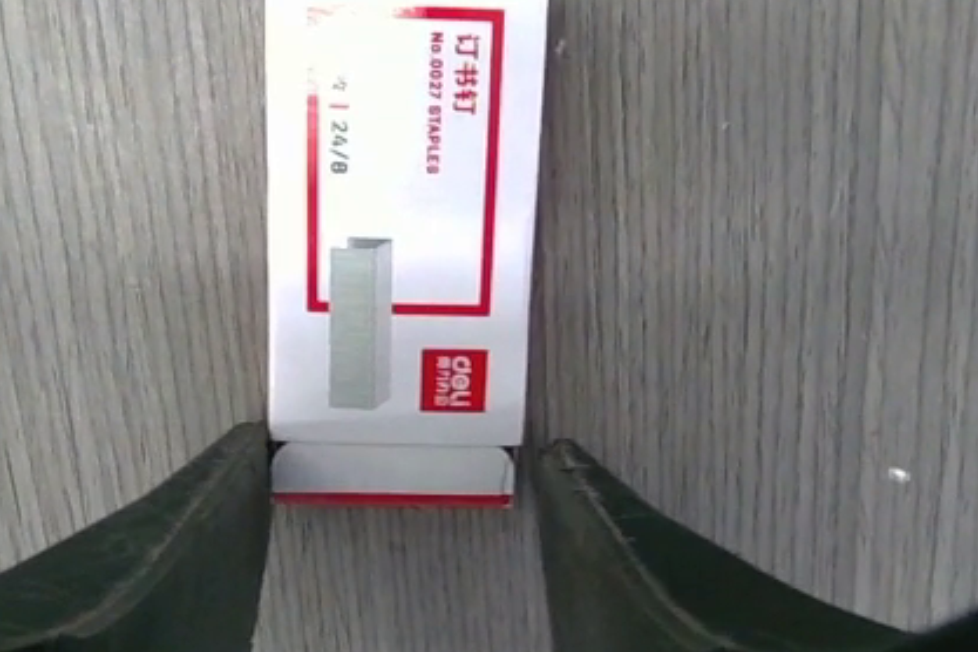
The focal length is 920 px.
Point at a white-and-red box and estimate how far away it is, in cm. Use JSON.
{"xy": [406, 69], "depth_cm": 12.4}
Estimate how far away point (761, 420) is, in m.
0.152
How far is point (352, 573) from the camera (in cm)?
15.8
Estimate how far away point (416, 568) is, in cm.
15.8
